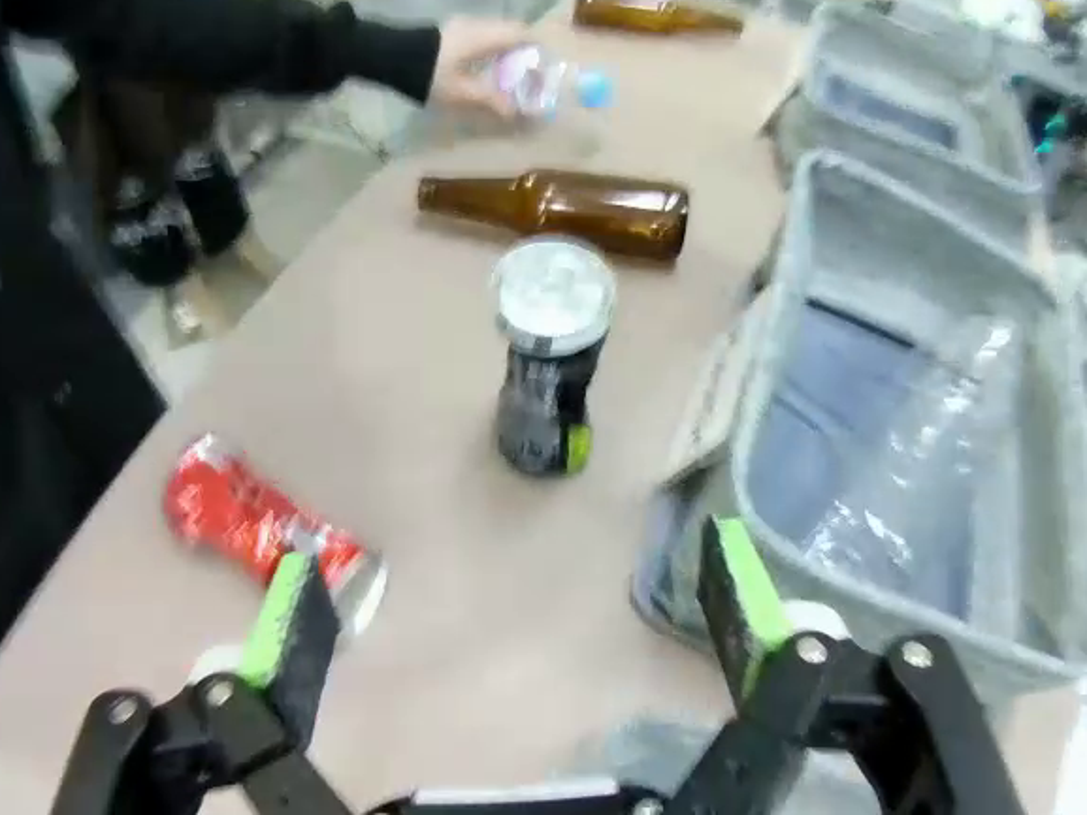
Suppose a robot must pull the basket located at (905,268), not push it, so it ends up further off-centre in the image. Which side of the basket located at (905,268) should the gripper hold, right or left?

Right.

Before grasping, the arm should get the basket located at (905,268) into the image centre. Should the camera yaw left or right?

Right.

If the red can located at (223,505) were exchanged with the brown bottle located at (632,217), would the red can located at (223,505) have to travel rightward in the camera's view?

Yes.

If a scanner bar swept this photo starting at its right side, which would it pass over sooner, the brown bottle located at (632,217) or the red can located at (223,505)?

The brown bottle.

